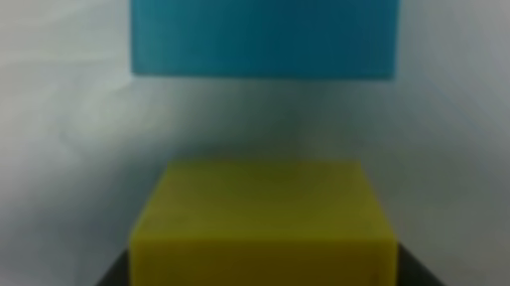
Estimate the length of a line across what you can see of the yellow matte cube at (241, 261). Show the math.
Real size: about 4.0 cm
Edges: (130, 261), (396, 261)
Size in the image = 396 - 130 = 266 px
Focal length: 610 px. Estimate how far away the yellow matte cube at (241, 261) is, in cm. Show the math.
Distance = focal length * real size / size in the image = 610 * 4.0 / 266 = 9.2 cm
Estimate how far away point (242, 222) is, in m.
0.097
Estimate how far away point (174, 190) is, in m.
0.111
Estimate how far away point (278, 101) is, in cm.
12.9
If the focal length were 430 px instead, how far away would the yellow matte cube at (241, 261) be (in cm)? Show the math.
Distance = focal length * real size / size in the image = 430 * 4.0 / 266 = 6.5 cm
